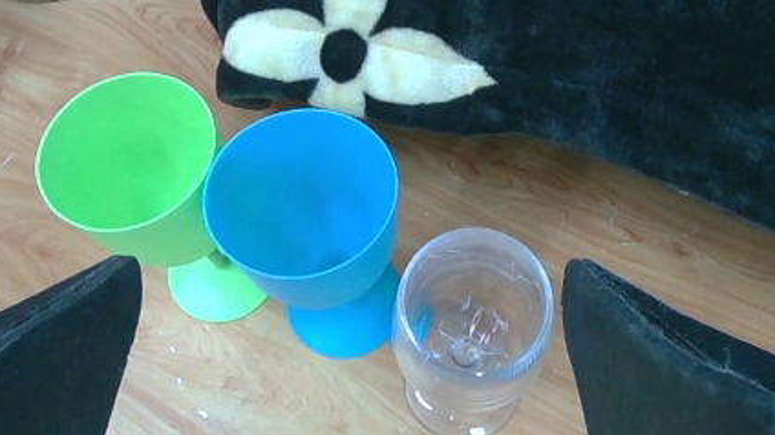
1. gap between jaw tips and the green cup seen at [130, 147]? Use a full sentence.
The green cup seen at [130, 147] is located 25.6 cm from the end effector's fingertips.
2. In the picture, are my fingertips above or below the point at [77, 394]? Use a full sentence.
The fingertips appear above the point at [77, 394] in the picture.
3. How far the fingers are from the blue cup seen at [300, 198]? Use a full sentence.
The blue cup seen at [300, 198] sits 21.3 cm from the gripper's fingertips.
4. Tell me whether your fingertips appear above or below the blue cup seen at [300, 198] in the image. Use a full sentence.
The fingertips appear below the blue cup seen at [300, 198] in the image.
